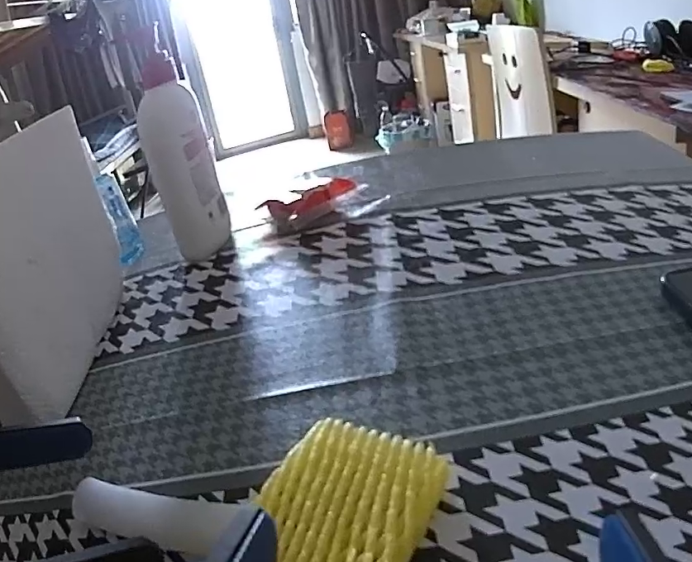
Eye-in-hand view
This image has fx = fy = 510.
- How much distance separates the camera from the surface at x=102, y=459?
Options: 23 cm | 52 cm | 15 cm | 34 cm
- 23 cm
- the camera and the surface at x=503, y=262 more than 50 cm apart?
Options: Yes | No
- No
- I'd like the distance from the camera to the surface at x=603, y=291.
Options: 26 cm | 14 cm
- 26 cm
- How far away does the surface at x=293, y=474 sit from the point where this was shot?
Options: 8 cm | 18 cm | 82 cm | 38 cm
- 18 cm
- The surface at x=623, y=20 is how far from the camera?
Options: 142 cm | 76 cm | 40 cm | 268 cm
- 142 cm
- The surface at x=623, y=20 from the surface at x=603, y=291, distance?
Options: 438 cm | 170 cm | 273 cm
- 170 cm
